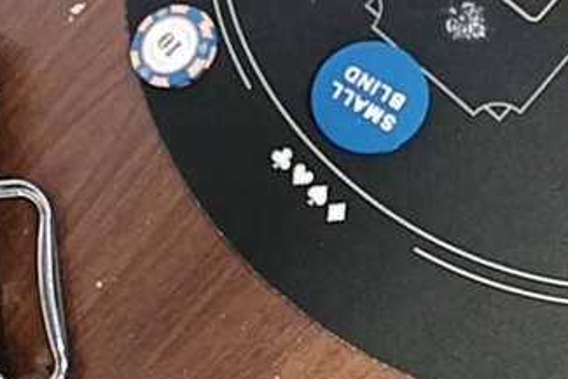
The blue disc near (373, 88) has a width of 49 millimeters.
